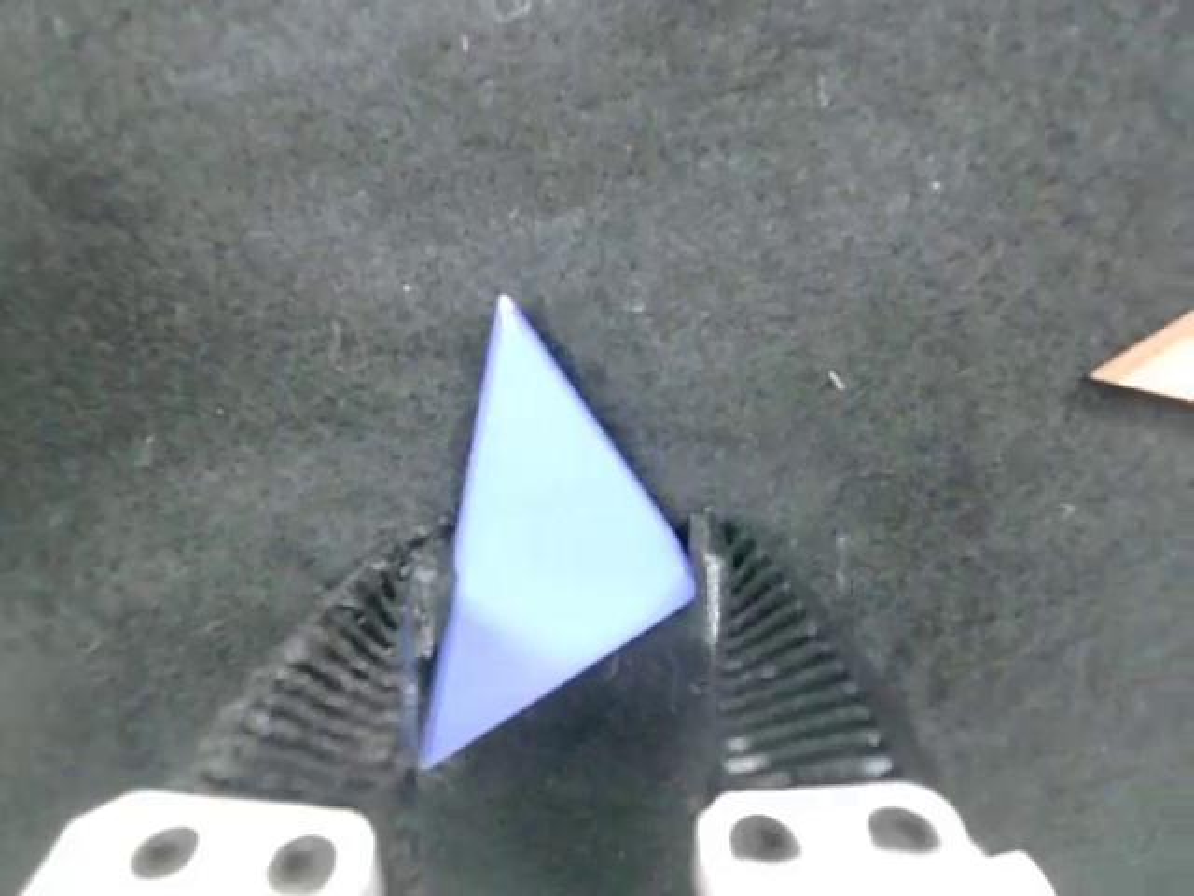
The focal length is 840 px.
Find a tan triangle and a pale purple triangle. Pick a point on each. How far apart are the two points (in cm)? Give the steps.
Tan triangle: pixel (1153, 361), depth: about 12.3 cm
Pale purple triangle: pixel (541, 484), depth: about 10.9 cm
Gap across the image: about 8.9 cm
Depth gap = 12.3 - 10.9 = 1.4 cm
Straight-line distance = sqrt(gap across the image^2 + depth gap^2) = sqrt(8.9^2 + 1.4^2) = 9.0 cm
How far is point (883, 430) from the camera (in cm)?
12.4
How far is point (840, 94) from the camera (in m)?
0.111
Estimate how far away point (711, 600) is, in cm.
10.8
